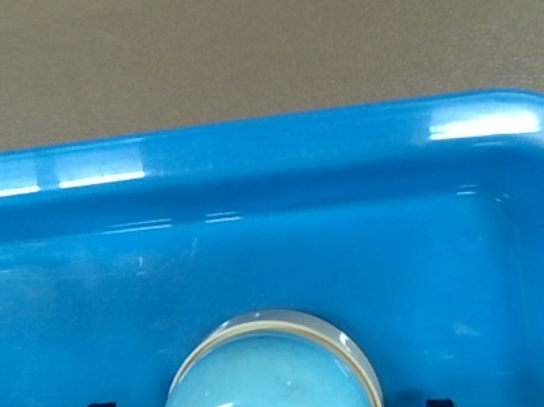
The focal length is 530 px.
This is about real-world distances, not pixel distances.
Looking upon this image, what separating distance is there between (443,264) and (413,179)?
2.9cm

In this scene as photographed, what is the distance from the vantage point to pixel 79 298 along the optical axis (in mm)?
169

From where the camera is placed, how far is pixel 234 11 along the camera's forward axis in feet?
0.537

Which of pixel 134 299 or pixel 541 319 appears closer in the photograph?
pixel 541 319

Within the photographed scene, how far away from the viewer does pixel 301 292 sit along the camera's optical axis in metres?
0.157

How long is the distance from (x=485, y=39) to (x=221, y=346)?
0.380 ft

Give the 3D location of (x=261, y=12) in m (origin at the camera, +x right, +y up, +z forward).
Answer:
(-0.003, 0.058, 0.162)

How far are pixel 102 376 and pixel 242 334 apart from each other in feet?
0.186

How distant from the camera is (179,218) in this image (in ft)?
0.529

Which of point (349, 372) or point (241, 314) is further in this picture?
point (241, 314)

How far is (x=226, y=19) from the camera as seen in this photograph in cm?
16.4

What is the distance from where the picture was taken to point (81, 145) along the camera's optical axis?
0.136m

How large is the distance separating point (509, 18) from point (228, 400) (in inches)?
5.21

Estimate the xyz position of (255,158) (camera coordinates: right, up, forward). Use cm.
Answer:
(-0.4, 1.1, 13.0)

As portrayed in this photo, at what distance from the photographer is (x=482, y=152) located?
123 mm

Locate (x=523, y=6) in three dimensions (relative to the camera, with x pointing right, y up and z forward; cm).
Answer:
(7.3, 5.8, 15.0)

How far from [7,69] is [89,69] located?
0.093ft

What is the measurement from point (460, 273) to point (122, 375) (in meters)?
0.109

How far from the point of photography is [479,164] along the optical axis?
0.130 m

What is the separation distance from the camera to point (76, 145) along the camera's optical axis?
0.137 metres

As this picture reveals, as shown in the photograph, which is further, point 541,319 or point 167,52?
point 167,52
